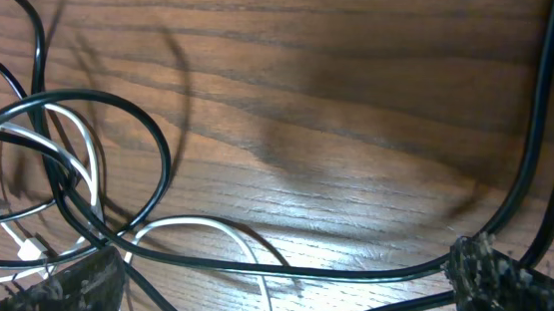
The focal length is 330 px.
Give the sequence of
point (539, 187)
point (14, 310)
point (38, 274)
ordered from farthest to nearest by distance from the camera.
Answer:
point (38, 274) > point (539, 187) > point (14, 310)

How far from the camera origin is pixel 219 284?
0.536 ft

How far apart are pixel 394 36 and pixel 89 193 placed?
181 millimetres

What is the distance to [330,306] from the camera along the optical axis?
5.69 inches

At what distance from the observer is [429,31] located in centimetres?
12.2

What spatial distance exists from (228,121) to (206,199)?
4.1cm

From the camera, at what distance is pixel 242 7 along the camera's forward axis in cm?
14.7

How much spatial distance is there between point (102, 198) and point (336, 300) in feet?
0.459

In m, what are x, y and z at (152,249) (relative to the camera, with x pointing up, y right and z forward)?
(-0.052, -0.068, 0.176)

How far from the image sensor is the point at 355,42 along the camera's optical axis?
132 millimetres

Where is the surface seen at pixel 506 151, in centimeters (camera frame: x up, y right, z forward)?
(0.2, 8.4, 11.7)

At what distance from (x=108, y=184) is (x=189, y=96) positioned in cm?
7.3

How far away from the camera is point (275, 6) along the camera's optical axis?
14.2 centimetres

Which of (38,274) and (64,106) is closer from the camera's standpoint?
(64,106)

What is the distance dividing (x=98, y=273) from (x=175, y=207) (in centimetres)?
8.8

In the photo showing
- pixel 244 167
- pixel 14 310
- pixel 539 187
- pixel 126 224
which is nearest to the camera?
pixel 14 310

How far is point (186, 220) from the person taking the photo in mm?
165

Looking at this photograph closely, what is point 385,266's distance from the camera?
13.5 centimetres

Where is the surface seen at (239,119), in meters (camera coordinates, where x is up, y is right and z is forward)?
(0.017, -0.018, 0.152)

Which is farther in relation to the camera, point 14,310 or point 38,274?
point 38,274

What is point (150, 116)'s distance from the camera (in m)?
0.168

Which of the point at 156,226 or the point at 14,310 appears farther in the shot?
the point at 156,226
